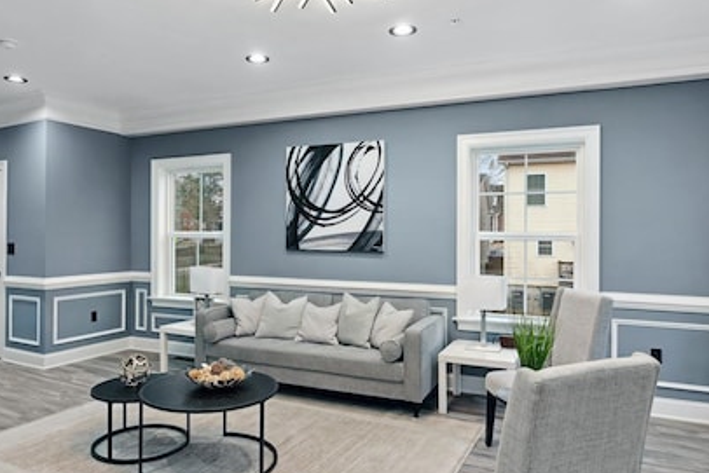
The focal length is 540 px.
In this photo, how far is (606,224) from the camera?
415cm

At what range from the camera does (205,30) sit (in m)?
3.48

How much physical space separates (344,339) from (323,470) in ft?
4.73

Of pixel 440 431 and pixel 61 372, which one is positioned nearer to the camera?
pixel 440 431

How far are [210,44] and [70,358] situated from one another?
3.57m

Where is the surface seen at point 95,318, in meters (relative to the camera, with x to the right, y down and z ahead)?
(-2.79, 0.88, 5.62)

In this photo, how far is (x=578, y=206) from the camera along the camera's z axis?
4.28m

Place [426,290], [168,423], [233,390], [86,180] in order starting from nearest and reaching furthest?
1. [233,390]
2. [168,423]
3. [426,290]
4. [86,180]

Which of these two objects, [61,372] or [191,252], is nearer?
[61,372]

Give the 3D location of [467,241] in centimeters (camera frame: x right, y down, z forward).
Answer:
(92, 4, 450)

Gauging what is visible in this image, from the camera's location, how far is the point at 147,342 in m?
5.88

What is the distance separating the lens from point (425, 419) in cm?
390

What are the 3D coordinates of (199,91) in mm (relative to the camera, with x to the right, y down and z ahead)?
(-1468, -1369, 4968)

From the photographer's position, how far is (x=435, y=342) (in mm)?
4205

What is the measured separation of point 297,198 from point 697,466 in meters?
3.55

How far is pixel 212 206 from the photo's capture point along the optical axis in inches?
225

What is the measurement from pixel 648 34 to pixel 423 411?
3036 millimetres

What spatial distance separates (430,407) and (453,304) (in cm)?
87

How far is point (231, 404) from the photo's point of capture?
277cm

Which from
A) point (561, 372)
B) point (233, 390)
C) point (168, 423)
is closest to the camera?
point (561, 372)

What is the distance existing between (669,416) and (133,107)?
551cm

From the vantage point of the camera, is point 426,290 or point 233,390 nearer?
point 233,390

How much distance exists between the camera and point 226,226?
5.45 metres
